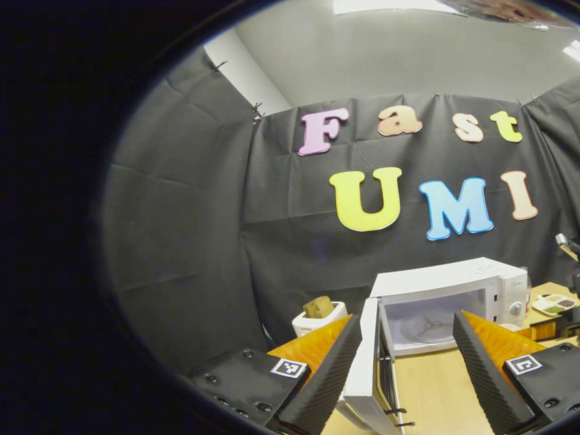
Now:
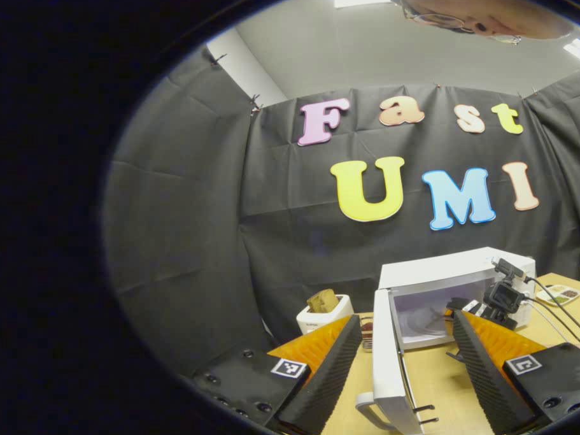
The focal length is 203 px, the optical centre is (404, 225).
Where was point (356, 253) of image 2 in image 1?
[354, 261]
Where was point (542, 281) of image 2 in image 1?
[539, 291]
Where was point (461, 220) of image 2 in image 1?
[458, 230]
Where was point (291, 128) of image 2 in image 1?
[292, 137]
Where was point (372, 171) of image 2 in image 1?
[369, 182]
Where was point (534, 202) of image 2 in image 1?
[533, 211]
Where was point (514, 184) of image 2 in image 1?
[512, 193]
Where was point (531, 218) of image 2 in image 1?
[530, 227]
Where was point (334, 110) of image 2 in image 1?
[334, 120]
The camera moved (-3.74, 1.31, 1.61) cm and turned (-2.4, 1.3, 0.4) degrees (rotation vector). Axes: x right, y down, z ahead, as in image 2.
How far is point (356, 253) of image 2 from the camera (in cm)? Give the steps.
Match in image 1: (354, 261)
Lens distortion: too large to triangulate
Depth by eye ~ 89.8 cm
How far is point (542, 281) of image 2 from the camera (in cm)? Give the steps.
Match in image 1: (539, 291)
Lens distortion: too large to triangulate
Depth by eye ~ 85.9 cm
